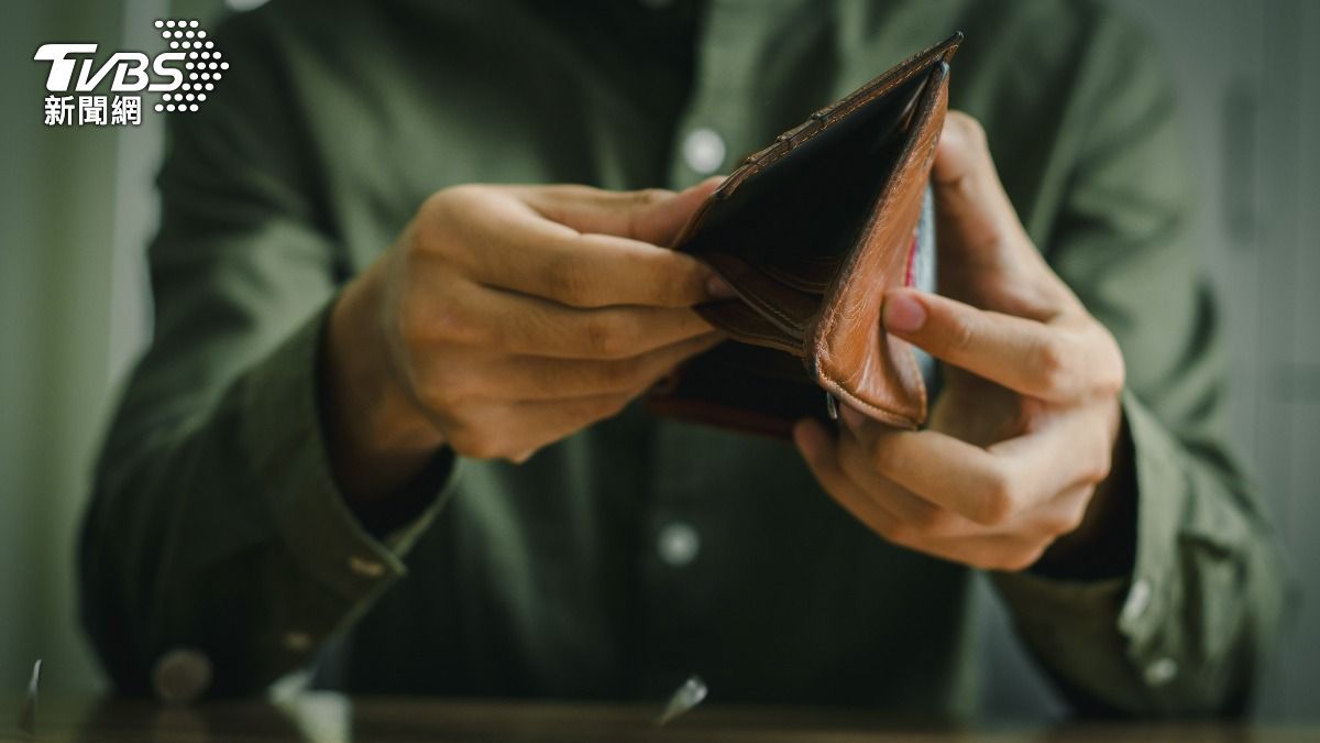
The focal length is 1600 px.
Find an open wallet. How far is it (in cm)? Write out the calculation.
Position in the image: (817, 263)
Endpoints: (741, 429), (959, 33)
Size in the image = sqrt((959 - 741)^2 + (429 - 33)^2) = 452 px
Real size ≈ 14.3 cm
Distance from the camera = focal length * real size / size in the image = 1600 * 14.3 / 452 = 50.6 cm
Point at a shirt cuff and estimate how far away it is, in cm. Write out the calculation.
Position in the image: (1121, 598)
Endpoints: (1084, 675), (1174, 441)
Size in the image = sqrt((1174 - 1084)^2 + (675 - 441)^2) = 251 px
Real size ≈ 10.9 cm
Distance from the camera = focal length * real size / size in the image = 1600 * 10.9 / 251 = 69.5 cm
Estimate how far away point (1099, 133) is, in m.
0.757
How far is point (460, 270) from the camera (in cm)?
55.3
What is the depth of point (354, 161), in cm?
74.7
